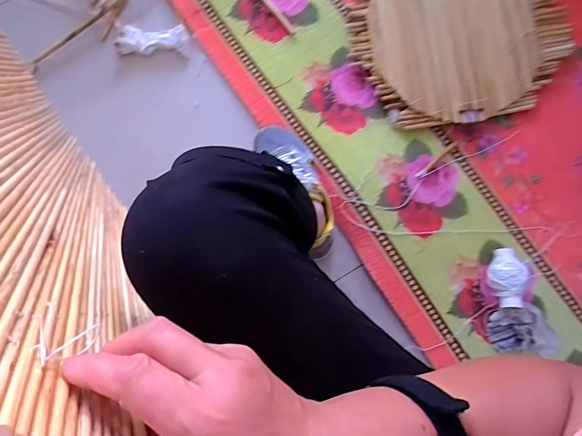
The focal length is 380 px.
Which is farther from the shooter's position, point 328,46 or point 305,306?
point 328,46

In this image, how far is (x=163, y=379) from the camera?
0.550 ft

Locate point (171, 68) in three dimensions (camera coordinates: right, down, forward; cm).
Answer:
(-23.2, -29.1, 71.8)

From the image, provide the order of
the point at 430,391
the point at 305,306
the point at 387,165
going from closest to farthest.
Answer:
1. the point at 430,391
2. the point at 305,306
3. the point at 387,165

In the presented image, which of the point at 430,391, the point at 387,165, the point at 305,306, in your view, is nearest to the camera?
the point at 430,391

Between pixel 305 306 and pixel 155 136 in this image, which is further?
pixel 155 136

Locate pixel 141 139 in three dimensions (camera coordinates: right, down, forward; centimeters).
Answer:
(-28.7, -15.0, 71.3)

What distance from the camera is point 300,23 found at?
730 mm

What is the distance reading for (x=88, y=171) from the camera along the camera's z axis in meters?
0.55

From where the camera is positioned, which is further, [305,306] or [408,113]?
[408,113]

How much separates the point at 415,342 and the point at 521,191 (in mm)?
333

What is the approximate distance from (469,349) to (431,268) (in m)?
0.15

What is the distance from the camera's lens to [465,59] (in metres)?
0.71

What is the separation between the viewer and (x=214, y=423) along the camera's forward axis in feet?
0.53

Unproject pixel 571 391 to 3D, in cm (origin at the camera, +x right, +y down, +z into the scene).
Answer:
(19.0, 11.7, 27.4)

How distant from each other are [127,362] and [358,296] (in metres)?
0.58

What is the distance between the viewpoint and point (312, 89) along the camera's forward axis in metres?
0.72

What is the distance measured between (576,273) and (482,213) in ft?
0.75

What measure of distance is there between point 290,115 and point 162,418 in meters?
0.62

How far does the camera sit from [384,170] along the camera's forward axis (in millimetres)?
697

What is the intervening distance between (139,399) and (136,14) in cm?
83.4

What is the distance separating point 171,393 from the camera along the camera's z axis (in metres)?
0.16

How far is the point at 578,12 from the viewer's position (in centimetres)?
79.0
